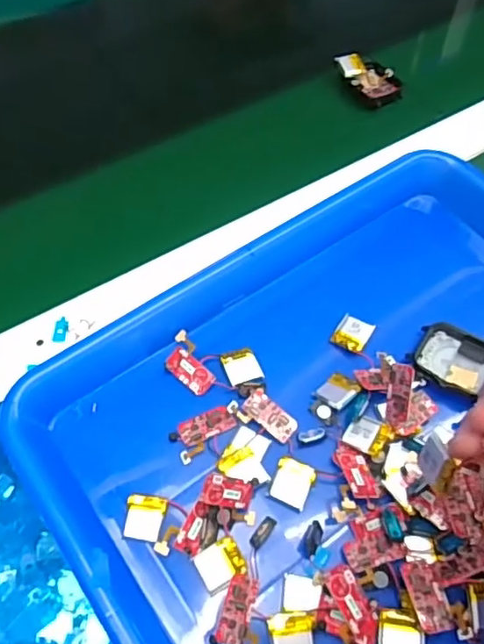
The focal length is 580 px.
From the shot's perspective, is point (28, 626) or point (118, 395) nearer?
point (28, 626)

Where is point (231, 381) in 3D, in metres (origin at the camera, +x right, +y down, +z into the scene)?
(-0.006, 0.033, 0.325)

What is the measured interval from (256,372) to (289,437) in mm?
41

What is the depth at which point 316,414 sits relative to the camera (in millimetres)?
318

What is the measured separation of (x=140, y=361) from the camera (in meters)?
0.330

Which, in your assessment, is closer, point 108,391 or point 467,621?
point 467,621

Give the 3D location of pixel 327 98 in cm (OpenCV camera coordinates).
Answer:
(6.8, -18.0, 46.7)

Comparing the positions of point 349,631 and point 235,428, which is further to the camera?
point 235,428

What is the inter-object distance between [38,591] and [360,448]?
174mm

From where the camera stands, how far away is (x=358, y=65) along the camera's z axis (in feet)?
1.525

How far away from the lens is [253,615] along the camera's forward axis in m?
0.267

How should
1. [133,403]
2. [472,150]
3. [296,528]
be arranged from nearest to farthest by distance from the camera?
[296,528] → [133,403] → [472,150]

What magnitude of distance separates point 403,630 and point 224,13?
1.089 m

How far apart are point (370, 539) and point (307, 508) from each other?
0.033 meters

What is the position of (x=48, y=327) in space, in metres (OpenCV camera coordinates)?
(-0.116, 0.004, 0.344)

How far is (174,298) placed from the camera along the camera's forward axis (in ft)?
1.085

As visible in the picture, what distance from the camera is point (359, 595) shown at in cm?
26.7

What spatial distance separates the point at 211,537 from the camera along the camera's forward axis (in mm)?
281

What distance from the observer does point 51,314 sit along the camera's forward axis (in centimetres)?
34.7

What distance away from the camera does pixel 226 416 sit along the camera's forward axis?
316 millimetres

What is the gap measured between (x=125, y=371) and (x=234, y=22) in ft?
3.197

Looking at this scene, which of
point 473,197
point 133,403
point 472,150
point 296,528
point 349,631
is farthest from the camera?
point 472,150

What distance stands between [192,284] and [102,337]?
6.0cm
